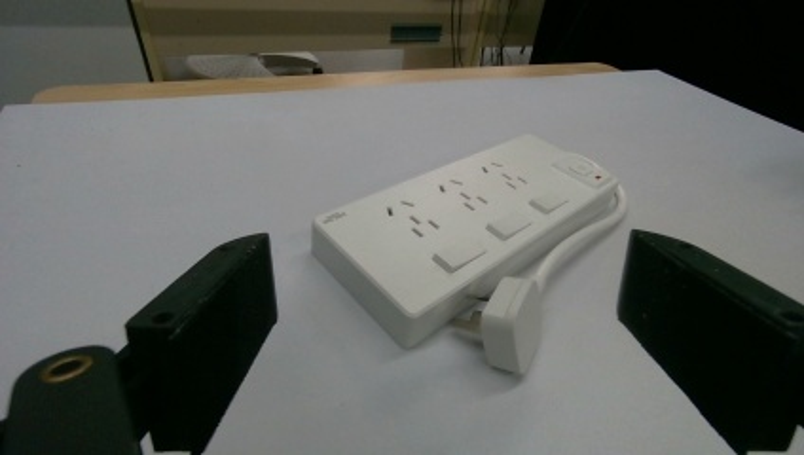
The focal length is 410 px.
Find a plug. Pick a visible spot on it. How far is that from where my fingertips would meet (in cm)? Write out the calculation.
Where the fingertips would meet: at (437, 255), depth ≈ 11.4 cm
Plug: at (512, 313), depth ≈ 18.1 cm
Forward = object depth - fingertip depth = 18.1 - 11.4 = 6.7 cm
Right of the fingertips ≈ 3.9 cm
Down from the fingertips ≈ 3.0 cm
Total distance = √(forward² + right² + down²) = √(6.7² + 3.9² + 3.0²) = 8.3 cm
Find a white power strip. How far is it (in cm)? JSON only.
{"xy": [420, 247], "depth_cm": 22.2}
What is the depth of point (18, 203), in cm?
25.0
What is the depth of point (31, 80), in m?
1.13
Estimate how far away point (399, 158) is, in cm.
34.4
